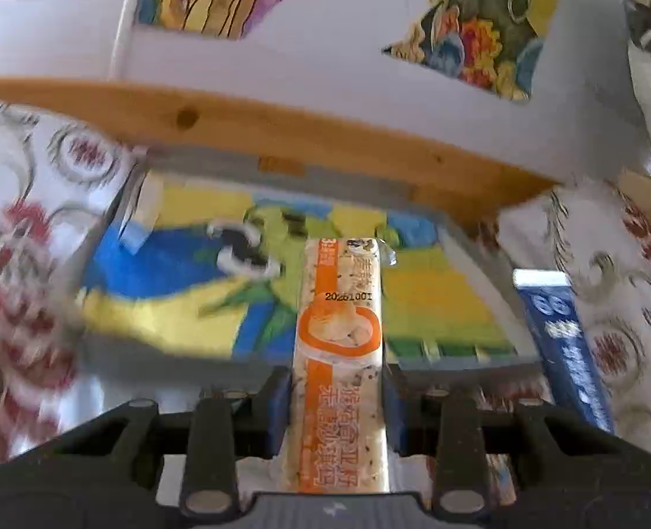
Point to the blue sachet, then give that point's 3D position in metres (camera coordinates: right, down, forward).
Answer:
[563,333], at (0.124, 0.036, 0.200)

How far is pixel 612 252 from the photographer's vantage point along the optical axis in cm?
38.2

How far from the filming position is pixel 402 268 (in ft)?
1.42

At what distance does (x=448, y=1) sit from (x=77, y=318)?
20.93 inches

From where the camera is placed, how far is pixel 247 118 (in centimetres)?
41.3

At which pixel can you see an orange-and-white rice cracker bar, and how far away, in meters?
(339,333), 0.155 meters

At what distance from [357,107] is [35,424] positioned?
46.8 cm

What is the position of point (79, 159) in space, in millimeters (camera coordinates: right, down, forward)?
(-193, -83, 293)

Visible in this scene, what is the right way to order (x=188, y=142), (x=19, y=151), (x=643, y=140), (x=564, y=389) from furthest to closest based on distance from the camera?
(x=643, y=140), (x=188, y=142), (x=19, y=151), (x=564, y=389)

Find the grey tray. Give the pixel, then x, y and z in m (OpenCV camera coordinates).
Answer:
(170, 351), at (-0.082, 0.046, 0.216)

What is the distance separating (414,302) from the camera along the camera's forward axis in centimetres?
38.8

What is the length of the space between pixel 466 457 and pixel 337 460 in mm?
62

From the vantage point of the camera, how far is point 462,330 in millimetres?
367

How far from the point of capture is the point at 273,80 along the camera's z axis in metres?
0.47

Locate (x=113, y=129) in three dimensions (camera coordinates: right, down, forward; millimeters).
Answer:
(-209, -133, 374)

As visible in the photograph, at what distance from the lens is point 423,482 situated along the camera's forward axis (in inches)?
9.57

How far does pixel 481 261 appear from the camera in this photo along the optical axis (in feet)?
1.45

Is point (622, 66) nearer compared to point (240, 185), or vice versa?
point (240, 185)

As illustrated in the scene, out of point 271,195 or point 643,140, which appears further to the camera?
point 643,140

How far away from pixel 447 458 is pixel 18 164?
0.32 meters

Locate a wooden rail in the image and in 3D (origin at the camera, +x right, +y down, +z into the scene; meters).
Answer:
[275,130], at (-0.052, -0.138, 0.426)
